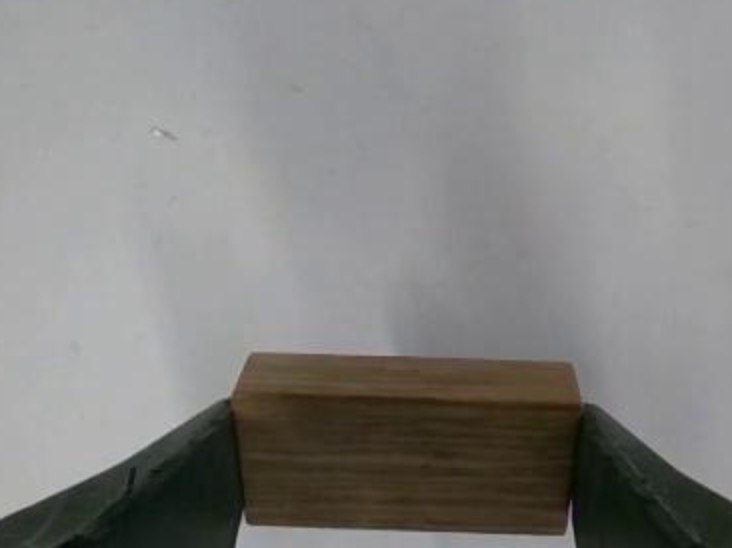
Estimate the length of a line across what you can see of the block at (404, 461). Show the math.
Actual size ~ 3.1 cm
Opposite edges: (403, 529), (408, 359)
Apparent size = sqrt((408 - 403)**2 + (529 - 359)**2) = 170 px
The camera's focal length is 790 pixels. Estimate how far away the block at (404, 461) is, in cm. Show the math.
Distance from the camera = focal length * actual size / apparent size = 790 * 3.1 / 170 = 14.4 cm
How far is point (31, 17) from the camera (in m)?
0.192
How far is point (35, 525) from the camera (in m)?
0.087
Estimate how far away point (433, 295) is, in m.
0.221
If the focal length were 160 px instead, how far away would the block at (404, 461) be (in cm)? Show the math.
Distance from the camera = focal length * actual size / apparent size = 160 * 3.1 / 170 = 2.9 cm
